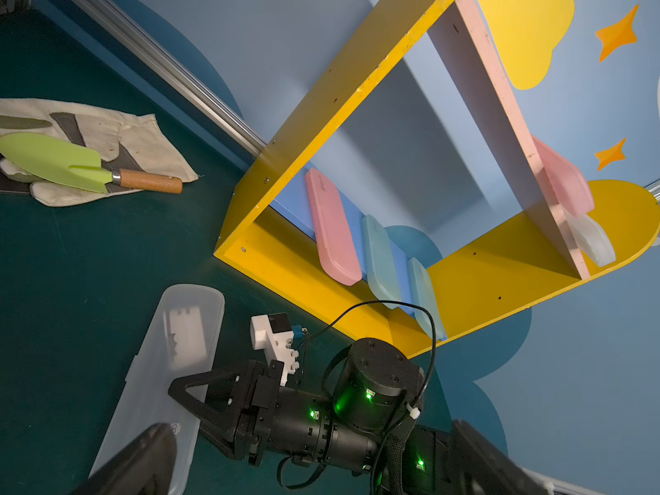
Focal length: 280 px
- lens-to-pixel <596, 377> distance: 669 mm
- pixel <232, 257> range from camera: 440 mm
- estimated 3D distance, pixel <631, 387> to pixel <194, 232>: 941 mm
- range delta pixel <631, 387> minus pixel <386, 380>: 407 mm
- camera-to-pixel <194, 232> distance: 423 mm
- pixel <373, 124> depth value: 609 mm
